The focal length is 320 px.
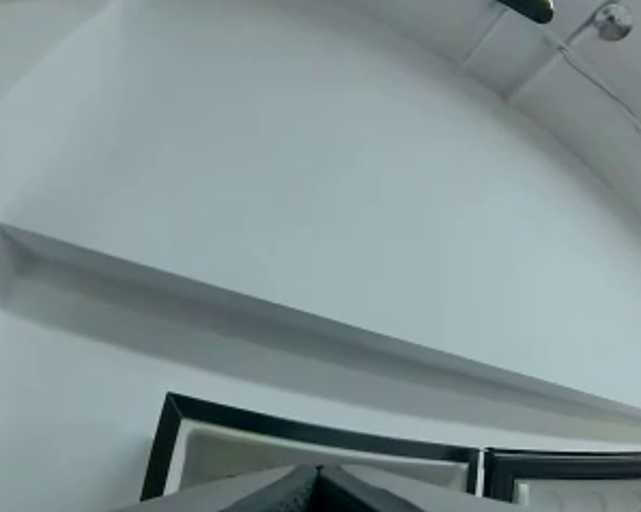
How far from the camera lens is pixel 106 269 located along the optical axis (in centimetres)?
64.6

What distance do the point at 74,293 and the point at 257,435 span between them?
62.7 centimetres

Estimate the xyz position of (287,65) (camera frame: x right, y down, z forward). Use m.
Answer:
(-0.110, -0.655, 1.051)

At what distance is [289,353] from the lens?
0.771 metres

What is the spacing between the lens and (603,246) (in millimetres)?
1423

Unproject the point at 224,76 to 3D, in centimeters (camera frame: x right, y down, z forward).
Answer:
(-28.3, -55.0, 91.8)

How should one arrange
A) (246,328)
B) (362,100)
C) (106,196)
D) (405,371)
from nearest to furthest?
1. (106,196)
2. (246,328)
3. (405,371)
4. (362,100)

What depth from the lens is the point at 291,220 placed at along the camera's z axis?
2.509 feet

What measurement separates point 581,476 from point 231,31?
1.469 m

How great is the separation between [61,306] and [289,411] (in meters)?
0.594

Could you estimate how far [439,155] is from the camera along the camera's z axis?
113.0 cm

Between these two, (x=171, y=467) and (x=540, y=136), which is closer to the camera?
(x=171, y=467)

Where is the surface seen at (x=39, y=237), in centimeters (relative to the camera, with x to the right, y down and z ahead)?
(-57.9, -5.6, 55.2)

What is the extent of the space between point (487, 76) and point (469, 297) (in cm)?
144.1

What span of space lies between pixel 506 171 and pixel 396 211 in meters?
0.741

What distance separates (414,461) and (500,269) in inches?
32.58

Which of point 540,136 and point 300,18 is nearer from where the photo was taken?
point 300,18

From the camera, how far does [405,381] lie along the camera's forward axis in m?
0.851

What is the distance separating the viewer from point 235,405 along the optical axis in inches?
26.38

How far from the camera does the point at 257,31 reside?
1099mm

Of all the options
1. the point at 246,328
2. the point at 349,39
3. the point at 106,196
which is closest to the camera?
the point at 106,196

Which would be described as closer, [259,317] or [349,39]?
[259,317]

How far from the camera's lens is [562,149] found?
1746 millimetres
